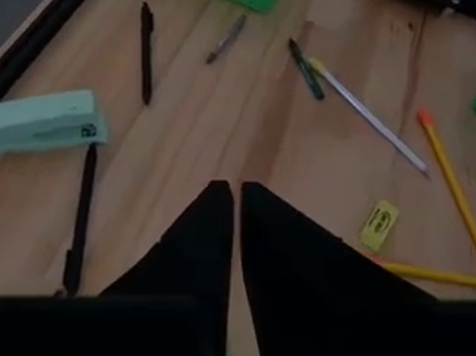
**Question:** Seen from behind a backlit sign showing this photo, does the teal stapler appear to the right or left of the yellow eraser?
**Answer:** right

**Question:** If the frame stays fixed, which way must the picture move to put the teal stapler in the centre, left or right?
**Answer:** right

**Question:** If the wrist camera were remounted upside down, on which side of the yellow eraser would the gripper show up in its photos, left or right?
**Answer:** right

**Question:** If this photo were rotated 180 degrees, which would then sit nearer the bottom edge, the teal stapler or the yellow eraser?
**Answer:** the teal stapler

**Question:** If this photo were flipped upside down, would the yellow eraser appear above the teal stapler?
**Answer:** yes

